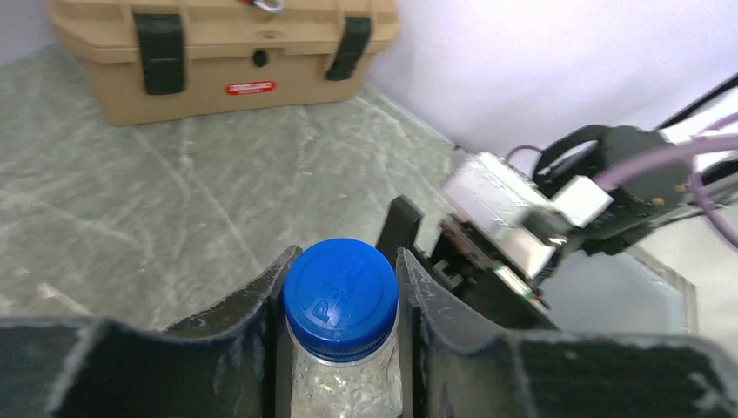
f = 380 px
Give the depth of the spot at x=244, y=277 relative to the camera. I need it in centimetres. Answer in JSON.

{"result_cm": 51.0}

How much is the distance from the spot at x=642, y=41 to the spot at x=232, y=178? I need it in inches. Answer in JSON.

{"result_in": 25.8}

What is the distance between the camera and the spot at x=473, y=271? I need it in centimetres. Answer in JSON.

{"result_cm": 24.3}

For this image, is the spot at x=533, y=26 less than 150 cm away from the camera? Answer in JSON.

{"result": true}

